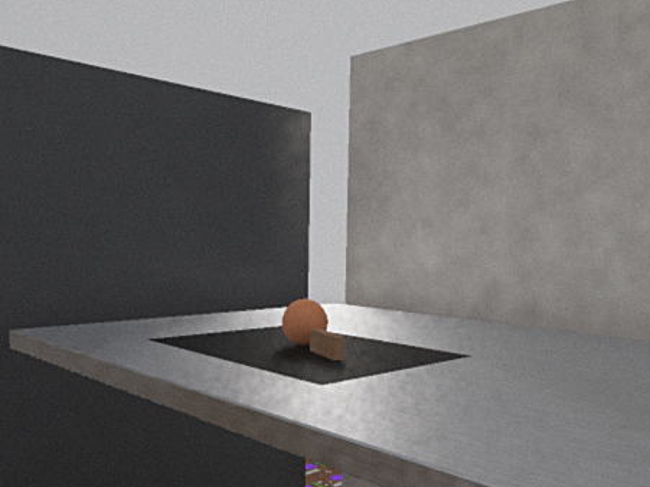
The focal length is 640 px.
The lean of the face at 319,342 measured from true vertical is 0 deg.
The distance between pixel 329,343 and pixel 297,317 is 8.7cm.
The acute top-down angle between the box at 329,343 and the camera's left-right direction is 65 deg.
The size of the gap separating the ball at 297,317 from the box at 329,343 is 1.3cm.
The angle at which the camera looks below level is 0 deg.
